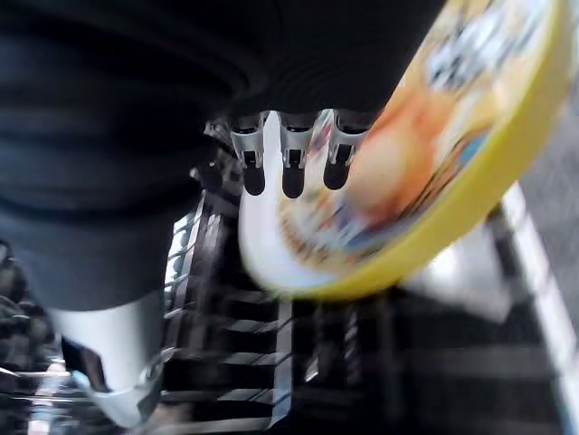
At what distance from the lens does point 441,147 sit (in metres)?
0.153

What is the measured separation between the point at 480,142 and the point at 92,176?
0.481 ft

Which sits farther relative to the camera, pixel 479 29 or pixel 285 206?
pixel 285 206

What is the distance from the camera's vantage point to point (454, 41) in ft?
0.499

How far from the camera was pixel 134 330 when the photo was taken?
0.072 m

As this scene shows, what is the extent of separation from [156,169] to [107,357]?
0.177 feet

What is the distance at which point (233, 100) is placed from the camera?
0.206 feet

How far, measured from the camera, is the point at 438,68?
0.159 metres

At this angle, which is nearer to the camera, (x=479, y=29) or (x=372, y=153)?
(x=479, y=29)

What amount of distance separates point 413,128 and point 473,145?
0.043 meters

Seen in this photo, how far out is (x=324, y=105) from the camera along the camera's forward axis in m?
0.083

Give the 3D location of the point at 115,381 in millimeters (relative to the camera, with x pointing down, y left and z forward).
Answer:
(41, 44, 79)

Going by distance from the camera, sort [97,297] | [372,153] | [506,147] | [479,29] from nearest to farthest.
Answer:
1. [97,297]
2. [506,147]
3. [479,29]
4. [372,153]

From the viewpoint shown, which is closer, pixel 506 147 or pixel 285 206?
pixel 506 147

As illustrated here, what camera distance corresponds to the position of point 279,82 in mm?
70

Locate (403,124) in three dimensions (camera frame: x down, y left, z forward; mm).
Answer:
(-67, -79, 177)

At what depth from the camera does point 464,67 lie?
147 millimetres

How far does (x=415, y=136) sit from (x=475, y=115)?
3.4 cm

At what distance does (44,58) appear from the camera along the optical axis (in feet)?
0.119

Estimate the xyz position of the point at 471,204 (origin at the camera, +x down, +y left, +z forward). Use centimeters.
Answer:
(-1.1, -7.8, 11.4)

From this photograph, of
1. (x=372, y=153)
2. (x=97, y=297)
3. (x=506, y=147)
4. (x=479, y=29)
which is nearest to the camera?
(x=97, y=297)

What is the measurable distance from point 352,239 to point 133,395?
144mm

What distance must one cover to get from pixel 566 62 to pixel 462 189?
5.7 cm
